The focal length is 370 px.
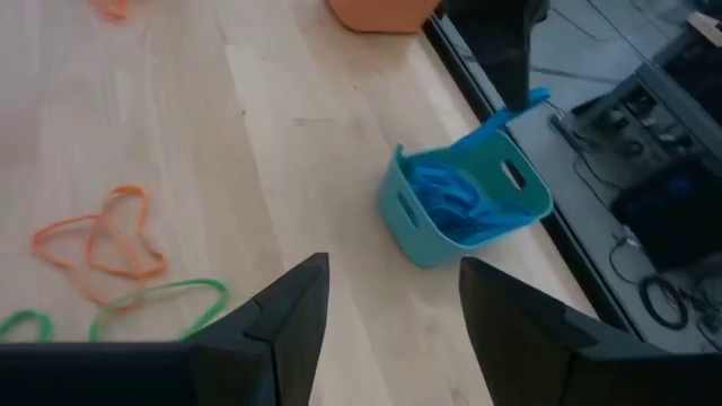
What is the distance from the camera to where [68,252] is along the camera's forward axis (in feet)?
0.71

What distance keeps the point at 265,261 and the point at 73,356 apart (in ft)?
0.77

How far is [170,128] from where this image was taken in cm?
28.9

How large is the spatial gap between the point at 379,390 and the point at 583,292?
259 millimetres

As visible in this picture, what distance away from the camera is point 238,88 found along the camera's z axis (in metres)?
0.34

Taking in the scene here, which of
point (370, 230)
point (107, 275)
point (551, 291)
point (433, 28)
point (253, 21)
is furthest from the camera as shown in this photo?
point (433, 28)

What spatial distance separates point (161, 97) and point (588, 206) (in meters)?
2.33

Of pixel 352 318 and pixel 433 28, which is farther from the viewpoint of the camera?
pixel 433 28

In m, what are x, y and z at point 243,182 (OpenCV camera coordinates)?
(-0.096, -0.017, 0.289)

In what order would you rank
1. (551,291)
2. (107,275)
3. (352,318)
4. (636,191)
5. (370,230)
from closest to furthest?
(107,275), (352,318), (370,230), (551,291), (636,191)

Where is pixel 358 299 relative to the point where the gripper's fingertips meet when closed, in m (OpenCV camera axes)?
(-0.015, 0.053, 0.166)

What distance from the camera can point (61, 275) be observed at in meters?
0.21

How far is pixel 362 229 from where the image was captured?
31.1cm

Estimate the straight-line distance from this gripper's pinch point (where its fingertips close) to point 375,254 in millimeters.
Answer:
195

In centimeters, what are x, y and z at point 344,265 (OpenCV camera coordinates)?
(-1.5, 4.8, 28.6)

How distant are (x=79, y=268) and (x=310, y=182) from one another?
0.17m

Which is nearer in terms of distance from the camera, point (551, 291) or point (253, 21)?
point (551, 291)

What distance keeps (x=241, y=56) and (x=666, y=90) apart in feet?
8.55

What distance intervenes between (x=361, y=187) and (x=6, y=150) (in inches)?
9.86

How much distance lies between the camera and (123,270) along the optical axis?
0.732 feet

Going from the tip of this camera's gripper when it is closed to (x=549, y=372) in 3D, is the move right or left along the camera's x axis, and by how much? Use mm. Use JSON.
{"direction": "right", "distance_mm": 22}

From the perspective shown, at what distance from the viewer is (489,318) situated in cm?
8.5

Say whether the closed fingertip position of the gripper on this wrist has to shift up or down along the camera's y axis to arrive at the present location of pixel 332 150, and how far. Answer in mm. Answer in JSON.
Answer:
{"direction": "up", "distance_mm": 69}

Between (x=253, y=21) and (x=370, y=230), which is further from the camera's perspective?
(x=253, y=21)

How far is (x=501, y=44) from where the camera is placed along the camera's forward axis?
23.4cm

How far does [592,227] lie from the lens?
2.02 metres

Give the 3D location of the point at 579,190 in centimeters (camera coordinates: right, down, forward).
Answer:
(127.9, -8.2, 215.8)
